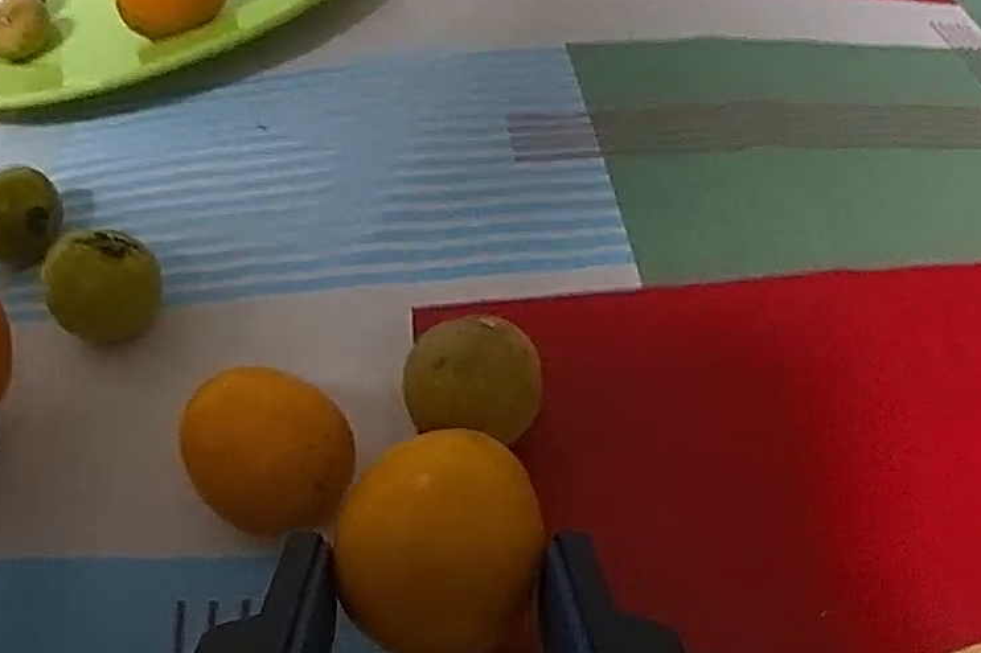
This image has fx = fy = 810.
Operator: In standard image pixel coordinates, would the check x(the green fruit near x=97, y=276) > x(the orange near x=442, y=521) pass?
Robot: no
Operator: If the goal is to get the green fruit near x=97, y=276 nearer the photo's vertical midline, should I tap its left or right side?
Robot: left
